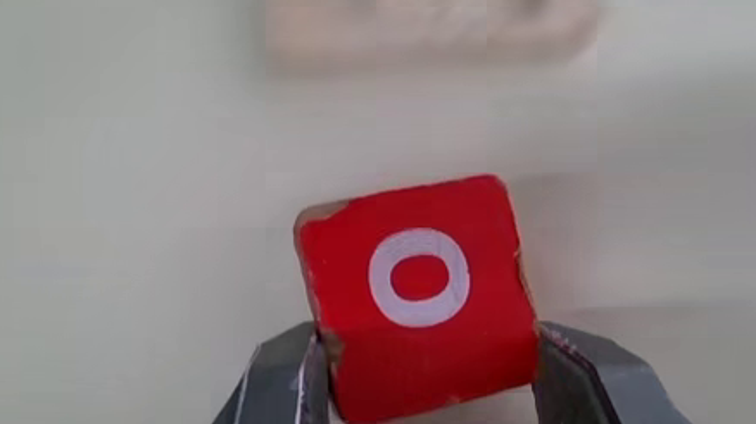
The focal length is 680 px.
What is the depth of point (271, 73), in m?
0.120
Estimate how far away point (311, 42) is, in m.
0.119
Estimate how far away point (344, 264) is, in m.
0.098
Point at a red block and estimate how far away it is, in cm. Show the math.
Location: (413, 271)
Endpoints: (395, 191), (446, 404)
Apparent size = √((446 - 395)² + (404 - 191)²) = 219 px
True size ≈ 3.1 cm
Distance = focal length · true size / apparent size = 680 · 3.1 / 219 = 9.6 cm
